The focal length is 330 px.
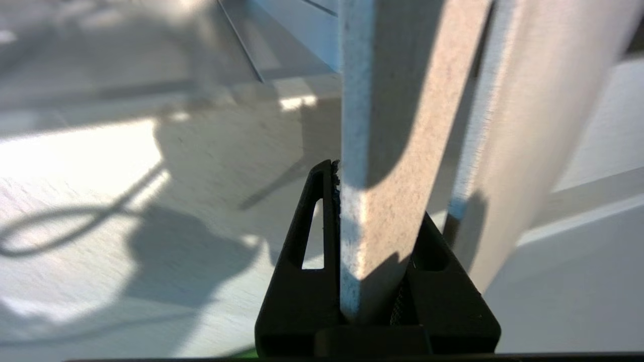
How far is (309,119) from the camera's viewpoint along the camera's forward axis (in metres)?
0.234

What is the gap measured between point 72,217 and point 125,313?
0.418ft

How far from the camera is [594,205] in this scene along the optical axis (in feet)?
1.264

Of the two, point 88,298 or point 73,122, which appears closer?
point 73,122

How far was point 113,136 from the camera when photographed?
0.198 metres

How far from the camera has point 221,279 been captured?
31.3 cm

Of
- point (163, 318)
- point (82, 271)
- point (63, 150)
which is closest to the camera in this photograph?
point (63, 150)

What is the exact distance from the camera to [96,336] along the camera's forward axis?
308 mm

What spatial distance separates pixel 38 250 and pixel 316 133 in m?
0.213

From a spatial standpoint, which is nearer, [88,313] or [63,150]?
[63,150]

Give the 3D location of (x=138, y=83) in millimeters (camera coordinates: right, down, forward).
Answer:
(-179, -96, 312)

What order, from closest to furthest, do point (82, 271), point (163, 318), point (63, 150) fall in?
point (63, 150)
point (82, 271)
point (163, 318)

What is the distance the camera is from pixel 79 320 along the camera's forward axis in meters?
0.285

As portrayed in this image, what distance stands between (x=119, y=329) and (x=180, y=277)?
0.089 meters

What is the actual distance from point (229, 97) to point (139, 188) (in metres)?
0.090

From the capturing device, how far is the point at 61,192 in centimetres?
20.7

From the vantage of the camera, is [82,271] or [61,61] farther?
[61,61]

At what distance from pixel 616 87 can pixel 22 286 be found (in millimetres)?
551

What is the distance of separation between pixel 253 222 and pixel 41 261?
153 millimetres

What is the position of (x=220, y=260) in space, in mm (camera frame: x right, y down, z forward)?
(-94, 71, 296)

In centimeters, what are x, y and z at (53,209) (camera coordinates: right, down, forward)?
(-17.8, 1.8, 21.2)

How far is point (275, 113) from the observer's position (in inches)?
8.76

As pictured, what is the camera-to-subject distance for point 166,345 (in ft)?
1.162
